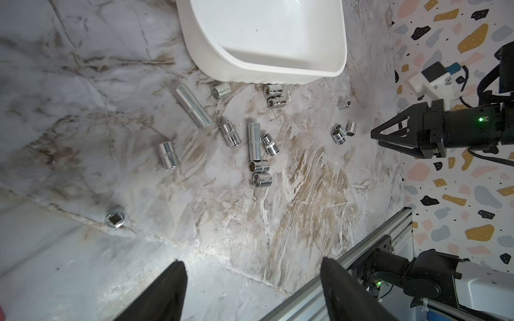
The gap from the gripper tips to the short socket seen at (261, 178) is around 0.15 m.
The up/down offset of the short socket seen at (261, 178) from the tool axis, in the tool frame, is 0.04 m down.
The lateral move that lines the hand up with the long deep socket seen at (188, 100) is 0.07 m to the left.
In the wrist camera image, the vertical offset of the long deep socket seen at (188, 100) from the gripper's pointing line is 0.06 m up.
